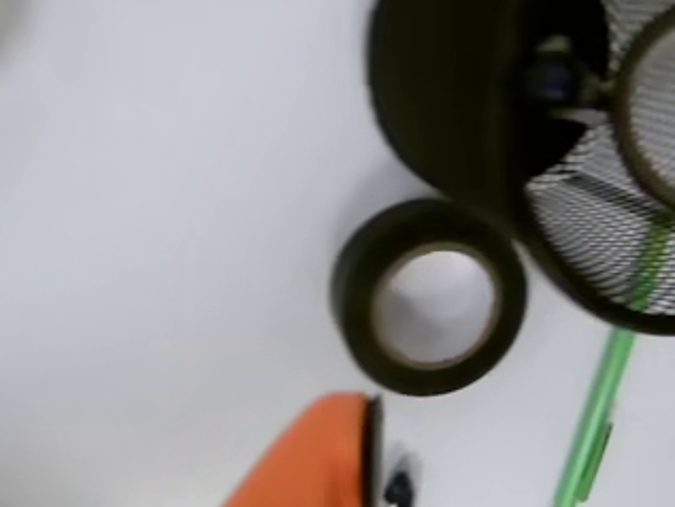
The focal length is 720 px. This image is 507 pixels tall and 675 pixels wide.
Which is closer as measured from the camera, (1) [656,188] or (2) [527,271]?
(1) [656,188]

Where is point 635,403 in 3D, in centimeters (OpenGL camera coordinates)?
(11.9, -6.0, -27.8)

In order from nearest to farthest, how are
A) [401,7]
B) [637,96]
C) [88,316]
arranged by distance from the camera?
[637,96], [401,7], [88,316]

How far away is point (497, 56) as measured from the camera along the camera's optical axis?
0.116 metres

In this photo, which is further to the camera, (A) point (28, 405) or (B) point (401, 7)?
(A) point (28, 405)

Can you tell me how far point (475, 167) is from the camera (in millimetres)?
133

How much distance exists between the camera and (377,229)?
8.63 inches

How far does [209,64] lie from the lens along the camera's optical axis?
20.3 cm

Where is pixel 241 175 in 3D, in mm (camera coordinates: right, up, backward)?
(-27, 22, -215)

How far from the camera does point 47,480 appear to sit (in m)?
0.233

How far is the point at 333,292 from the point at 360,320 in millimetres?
15

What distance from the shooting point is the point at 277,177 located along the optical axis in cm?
21.7

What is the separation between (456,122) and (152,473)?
15.8 cm

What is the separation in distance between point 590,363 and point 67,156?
18.9 centimetres

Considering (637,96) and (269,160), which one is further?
(269,160)

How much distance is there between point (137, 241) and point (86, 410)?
53mm

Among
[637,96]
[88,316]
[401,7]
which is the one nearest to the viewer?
[637,96]

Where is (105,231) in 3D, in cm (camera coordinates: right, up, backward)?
(-6.3, 0.6, -21.2)

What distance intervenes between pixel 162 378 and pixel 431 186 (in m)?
0.099

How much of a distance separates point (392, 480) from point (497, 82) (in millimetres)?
175

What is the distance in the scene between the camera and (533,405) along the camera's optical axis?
266mm

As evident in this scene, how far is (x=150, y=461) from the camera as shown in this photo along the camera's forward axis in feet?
0.781

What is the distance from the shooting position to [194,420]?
0.237 metres
